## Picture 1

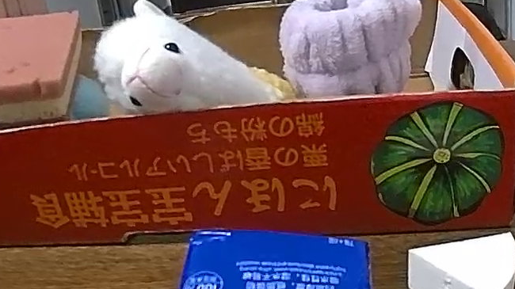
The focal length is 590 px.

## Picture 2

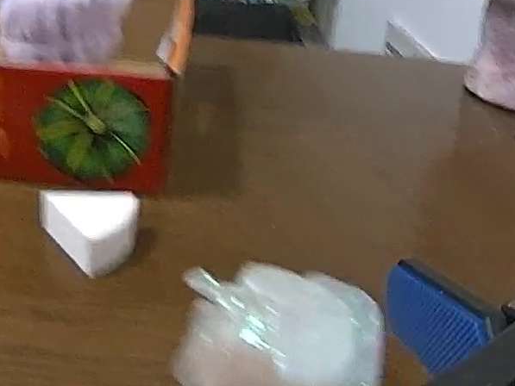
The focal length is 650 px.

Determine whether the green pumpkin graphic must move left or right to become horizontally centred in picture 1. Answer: left
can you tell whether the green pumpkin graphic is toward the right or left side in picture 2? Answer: left
